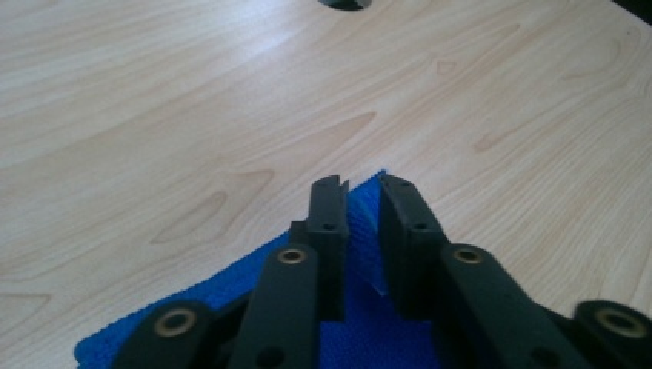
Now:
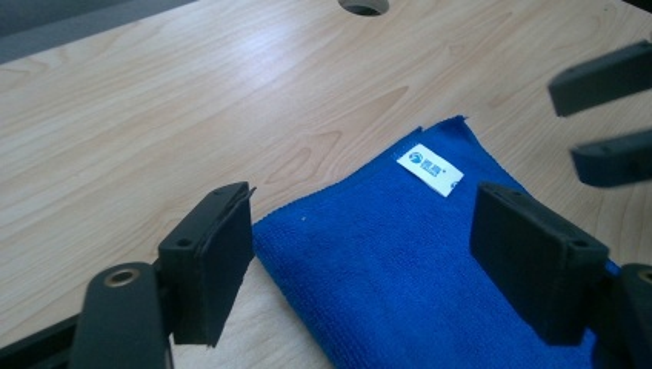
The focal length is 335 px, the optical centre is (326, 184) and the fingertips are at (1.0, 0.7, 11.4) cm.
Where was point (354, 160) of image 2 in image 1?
[283, 216]
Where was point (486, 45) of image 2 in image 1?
[483, 65]
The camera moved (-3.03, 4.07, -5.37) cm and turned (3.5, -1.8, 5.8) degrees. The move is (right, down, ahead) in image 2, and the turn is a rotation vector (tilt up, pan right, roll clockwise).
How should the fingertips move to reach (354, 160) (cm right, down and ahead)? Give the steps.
Match in image 1: (283, 216)
Lens distortion: small
With the camera's turn undone = (283, 216) rotated by (-3.5, 1.8, -5.8) degrees = (298, 240)
Disparity in y = 240 - 160 = 80 px
Pixels from centre = 240 - 184 = 56 px
Depth = (focal length * move down - pixels from centre * move ahead) / disparity = (335 * 4.07 - 56 * (-5.37)) / 80 = (1363.45 - (-300.72)) / 80 = 1664.17 / 80 = 20.8 cm
Right of the camera = (x - centre x) * depth / focal length = (354 - 326) * 20.8 / 335 = 1.7 cm
Down from the camera = (y - centre y) * depth / focal length = (160 - 184) * 20.8 / 335 = -1.5 cm
From the fingertips = (right, down, depth) - fingertips = (1.7, -1.5, 20.8) - (1.0, 0.7, 11.4) = (0.7, -2.2, 9.4) cm
Would the fingertips close on that exact spot? no
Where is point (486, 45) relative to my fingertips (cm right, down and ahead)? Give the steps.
Match in image 1: (483, 65)
Lens distortion: small
With the camera's turn undone = (483, 65) rotated by (-3.5, 1.8, -5.8) degrees = (481, 70)
Disparity in y = 70 - 45 = 25 px
Pixels from centre = 70 - 184 = -114 px
Depth = (focal length * move down - pixels from centre * move ahead) / disparity = (335 * 4.07 - (-114) * (-5.37)) / 25 = (1363.45 - 612.18) / 25 = 751.27 / 25 = 30.1 cm
Right of the camera: about 14.5 cm
Down from the camera: about -12.7 cm
From the fingertips = (right, down, depth) - fingertips = (14.5, -12.7, 30.1) - (1.0, 0.7, 11.4) = (13.5, -13.4, 18.7) cm
Would the fingertips close on that exact spot? no
